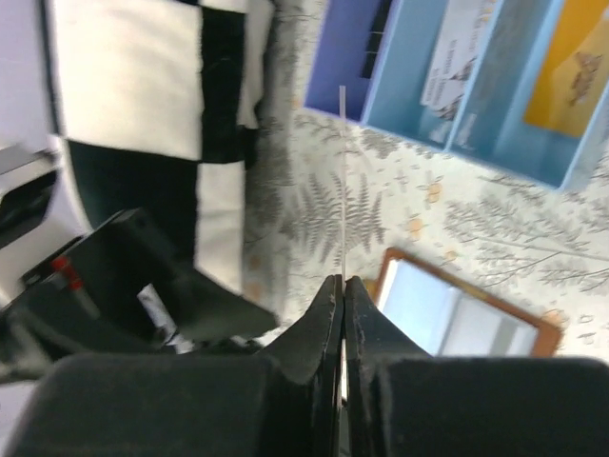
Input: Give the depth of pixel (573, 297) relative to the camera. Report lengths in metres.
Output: Somewhere near 0.263 metres.
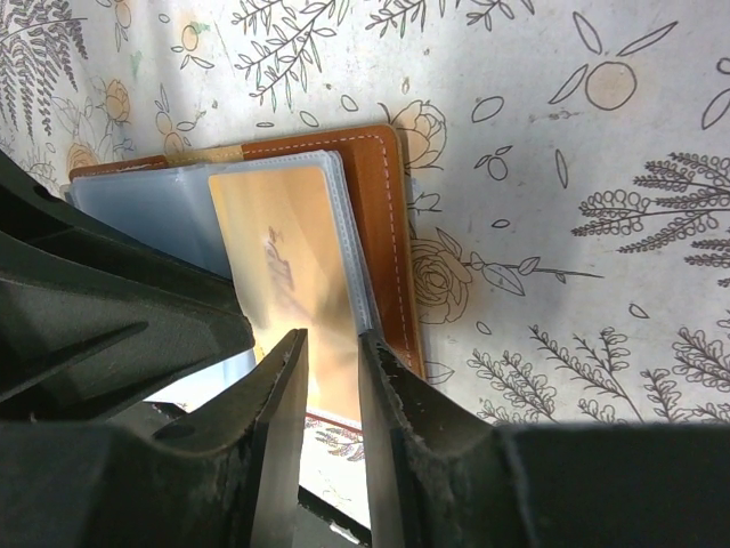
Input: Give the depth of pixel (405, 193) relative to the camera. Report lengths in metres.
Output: Somewhere near 0.136 metres.
